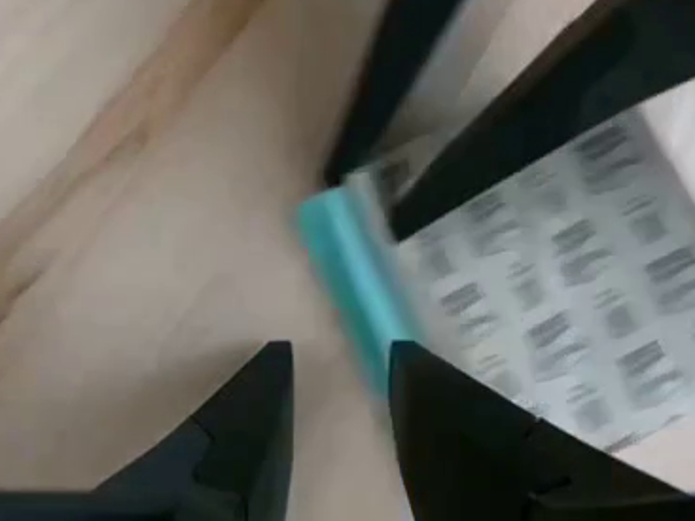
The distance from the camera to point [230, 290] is 0.11 m.
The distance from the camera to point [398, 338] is 0.12 m.
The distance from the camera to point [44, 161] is 0.09 m.
